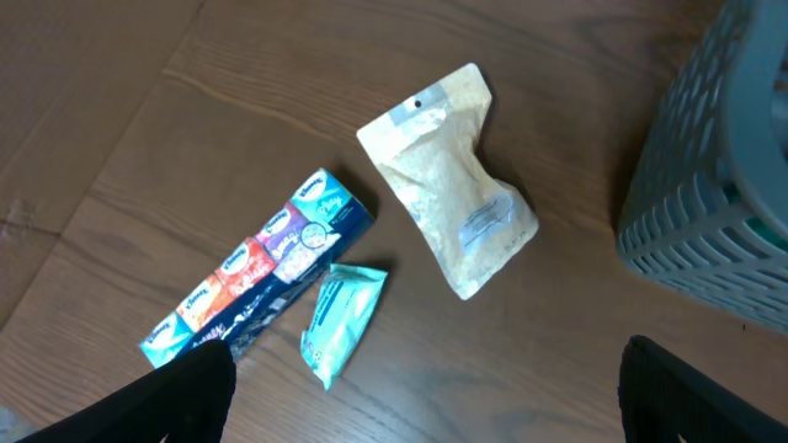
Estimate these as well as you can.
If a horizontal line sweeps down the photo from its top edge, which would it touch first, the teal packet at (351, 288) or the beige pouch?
The beige pouch

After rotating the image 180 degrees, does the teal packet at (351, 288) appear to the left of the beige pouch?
No

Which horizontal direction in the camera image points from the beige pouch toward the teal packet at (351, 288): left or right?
Left

